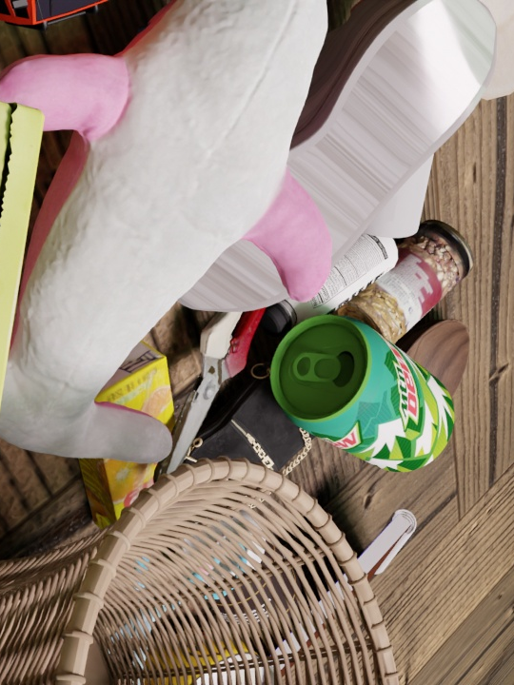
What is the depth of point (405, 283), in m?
0.653
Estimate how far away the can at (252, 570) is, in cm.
69.1
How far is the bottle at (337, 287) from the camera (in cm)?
62.3
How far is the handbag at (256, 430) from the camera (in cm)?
63.8
